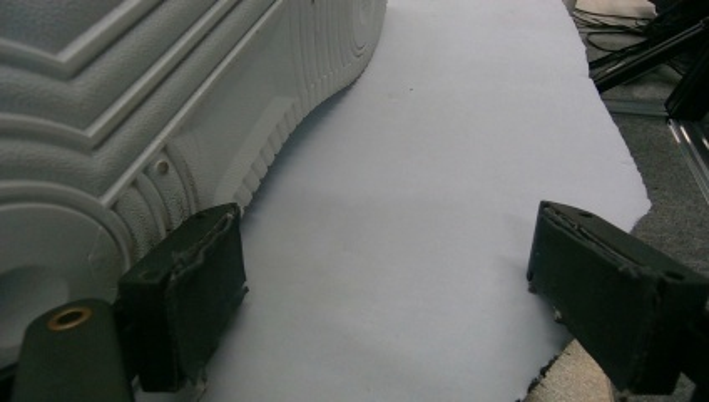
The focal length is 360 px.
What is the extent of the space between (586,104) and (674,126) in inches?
51.35

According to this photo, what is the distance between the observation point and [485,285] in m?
0.101

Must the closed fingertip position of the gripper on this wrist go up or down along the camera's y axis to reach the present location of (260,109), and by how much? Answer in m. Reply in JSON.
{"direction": "up", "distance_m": 0.033}

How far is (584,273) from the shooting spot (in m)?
0.072

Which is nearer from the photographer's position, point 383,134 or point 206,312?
point 206,312

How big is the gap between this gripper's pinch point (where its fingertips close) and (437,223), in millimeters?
18

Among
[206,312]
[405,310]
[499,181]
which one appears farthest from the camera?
[499,181]

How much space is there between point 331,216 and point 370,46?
10.4 cm

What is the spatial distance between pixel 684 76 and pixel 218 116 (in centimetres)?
150.0

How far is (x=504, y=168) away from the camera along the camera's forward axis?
131mm

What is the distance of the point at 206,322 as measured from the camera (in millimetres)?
68

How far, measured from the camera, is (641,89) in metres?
1.225

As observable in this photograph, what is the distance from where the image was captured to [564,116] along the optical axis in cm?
14.8

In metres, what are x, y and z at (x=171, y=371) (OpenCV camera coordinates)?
(-0.030, 0.028, 0.059)

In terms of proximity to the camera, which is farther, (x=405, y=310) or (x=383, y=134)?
(x=383, y=134)

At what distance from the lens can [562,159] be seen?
0.433ft

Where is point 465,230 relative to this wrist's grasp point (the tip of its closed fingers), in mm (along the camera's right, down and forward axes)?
(26, 3, 1)

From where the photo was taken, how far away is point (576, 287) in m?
0.075

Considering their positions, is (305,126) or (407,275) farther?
(305,126)

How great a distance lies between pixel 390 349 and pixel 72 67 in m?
0.086

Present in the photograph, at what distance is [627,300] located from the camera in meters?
0.062

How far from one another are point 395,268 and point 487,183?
0.047m

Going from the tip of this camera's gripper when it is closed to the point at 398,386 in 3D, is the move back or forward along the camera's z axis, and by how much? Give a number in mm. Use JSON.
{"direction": "back", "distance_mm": 27}

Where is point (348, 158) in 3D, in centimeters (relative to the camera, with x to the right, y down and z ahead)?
(-0.2, -1.6, 13.8)

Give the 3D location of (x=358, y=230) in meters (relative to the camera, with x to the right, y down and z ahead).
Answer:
(0.002, 0.009, 0.116)

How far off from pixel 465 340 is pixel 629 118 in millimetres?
1374

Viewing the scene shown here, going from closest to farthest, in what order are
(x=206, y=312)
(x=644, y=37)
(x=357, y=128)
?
(x=206, y=312) → (x=357, y=128) → (x=644, y=37)
